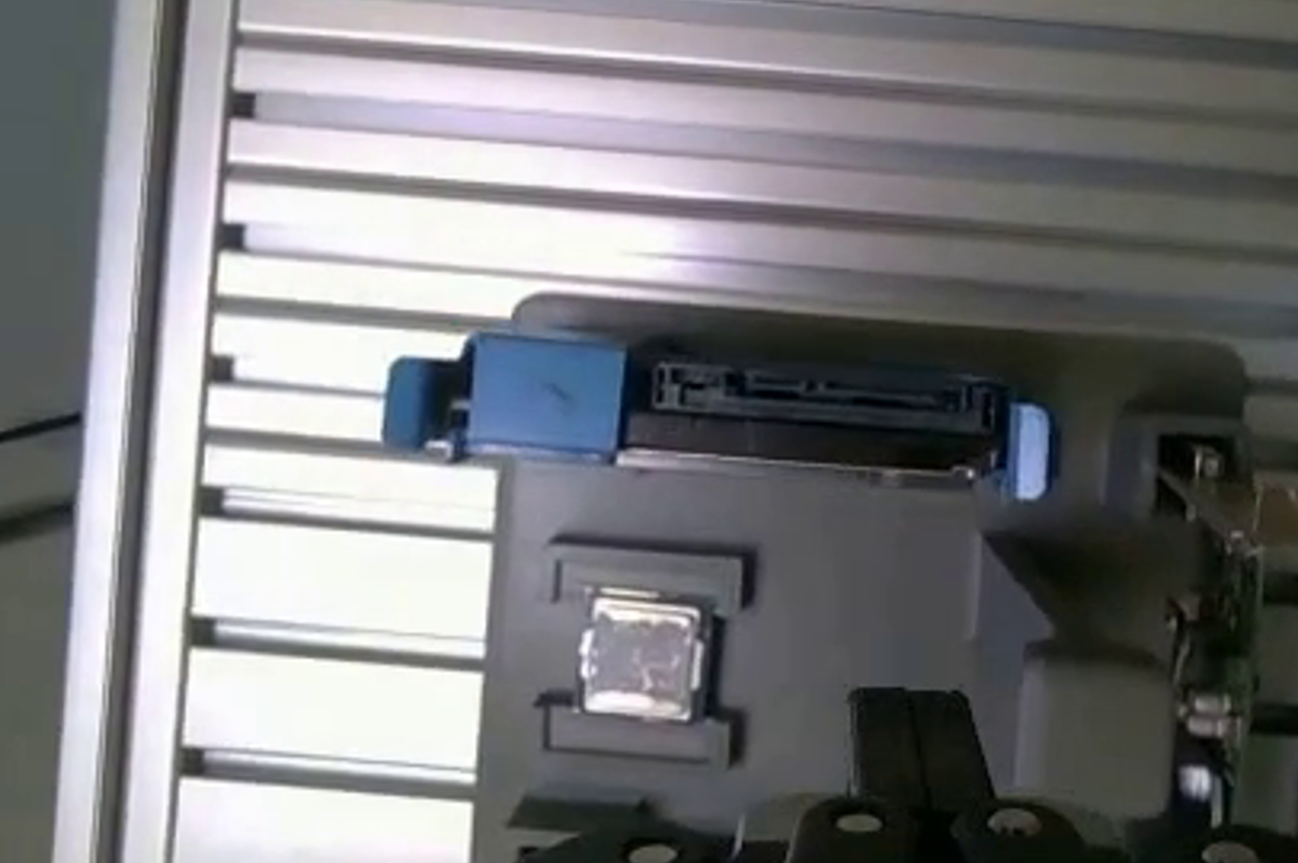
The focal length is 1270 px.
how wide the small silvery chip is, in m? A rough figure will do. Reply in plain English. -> The small silvery chip is roughly 0.03 meters across.
